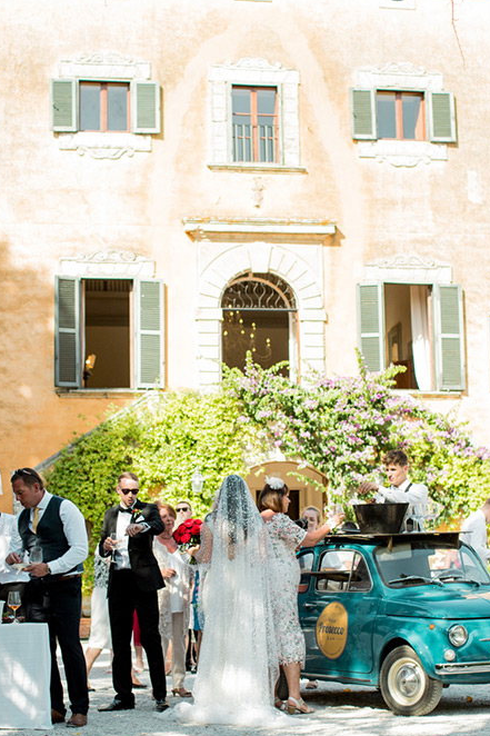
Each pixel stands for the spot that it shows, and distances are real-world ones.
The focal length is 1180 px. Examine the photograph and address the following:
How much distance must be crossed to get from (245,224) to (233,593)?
456 inches

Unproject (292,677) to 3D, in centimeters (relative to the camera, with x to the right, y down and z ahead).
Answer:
(38, 244, 918)

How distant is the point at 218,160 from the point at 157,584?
12.0 metres

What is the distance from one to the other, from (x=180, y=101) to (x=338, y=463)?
6.76 m

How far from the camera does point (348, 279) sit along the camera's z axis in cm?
2009

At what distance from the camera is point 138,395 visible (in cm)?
1917

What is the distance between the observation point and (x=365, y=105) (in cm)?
2064

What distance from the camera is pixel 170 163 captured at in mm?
20044

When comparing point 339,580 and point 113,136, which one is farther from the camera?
point 113,136

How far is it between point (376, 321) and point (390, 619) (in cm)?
1119

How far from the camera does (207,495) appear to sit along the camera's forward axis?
1835cm

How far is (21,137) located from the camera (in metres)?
19.8

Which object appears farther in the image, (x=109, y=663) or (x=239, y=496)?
(x=109, y=663)

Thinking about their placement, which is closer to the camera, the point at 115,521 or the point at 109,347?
the point at 115,521

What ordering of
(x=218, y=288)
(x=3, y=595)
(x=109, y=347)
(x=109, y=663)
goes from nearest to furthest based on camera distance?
(x=3, y=595), (x=109, y=663), (x=218, y=288), (x=109, y=347)

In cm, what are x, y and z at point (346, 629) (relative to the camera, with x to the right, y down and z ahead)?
(82, 213, 950)

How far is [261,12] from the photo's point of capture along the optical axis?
20.7 metres

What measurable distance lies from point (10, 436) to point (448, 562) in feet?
34.8

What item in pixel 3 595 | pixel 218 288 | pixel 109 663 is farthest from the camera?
pixel 218 288

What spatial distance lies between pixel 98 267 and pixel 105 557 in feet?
34.4

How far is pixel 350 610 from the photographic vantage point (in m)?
9.52

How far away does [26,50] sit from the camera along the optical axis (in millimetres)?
20087

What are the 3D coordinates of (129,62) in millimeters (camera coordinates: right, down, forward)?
(-1956, -5158, 20210)
